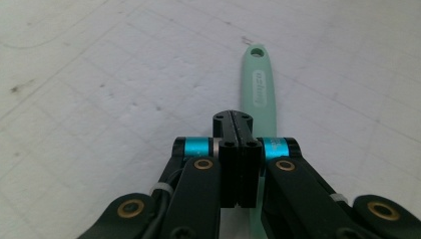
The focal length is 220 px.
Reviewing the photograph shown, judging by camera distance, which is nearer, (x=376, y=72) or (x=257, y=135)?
(x=257, y=135)

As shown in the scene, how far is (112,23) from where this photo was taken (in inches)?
6.05

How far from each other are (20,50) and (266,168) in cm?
17.3

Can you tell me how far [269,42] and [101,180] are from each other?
0.418 feet

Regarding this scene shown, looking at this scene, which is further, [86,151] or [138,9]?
[138,9]

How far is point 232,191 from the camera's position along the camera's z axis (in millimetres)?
76

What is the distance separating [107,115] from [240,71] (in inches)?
3.15

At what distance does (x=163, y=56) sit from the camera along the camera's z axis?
13.8cm

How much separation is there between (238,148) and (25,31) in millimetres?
175

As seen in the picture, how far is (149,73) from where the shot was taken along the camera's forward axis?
13.1 centimetres

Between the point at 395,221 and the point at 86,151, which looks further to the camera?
the point at 86,151

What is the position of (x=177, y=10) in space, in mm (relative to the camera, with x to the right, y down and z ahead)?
(-24, -81, 159)

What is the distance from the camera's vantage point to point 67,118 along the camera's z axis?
117 mm

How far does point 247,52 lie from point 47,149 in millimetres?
122

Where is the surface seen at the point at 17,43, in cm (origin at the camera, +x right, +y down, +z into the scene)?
(-13.1, -5.1, 14.5)

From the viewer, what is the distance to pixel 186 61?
0.136 meters

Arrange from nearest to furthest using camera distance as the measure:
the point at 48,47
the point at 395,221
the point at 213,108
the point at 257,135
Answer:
1. the point at 395,221
2. the point at 257,135
3. the point at 213,108
4. the point at 48,47

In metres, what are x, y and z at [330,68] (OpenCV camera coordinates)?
(0.073, -0.031, 0.132)

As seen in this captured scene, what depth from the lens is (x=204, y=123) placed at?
115 millimetres

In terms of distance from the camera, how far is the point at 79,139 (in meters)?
0.111

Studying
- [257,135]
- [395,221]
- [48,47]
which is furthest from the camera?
[48,47]

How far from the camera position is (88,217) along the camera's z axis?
3.69 inches

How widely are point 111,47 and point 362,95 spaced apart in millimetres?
157
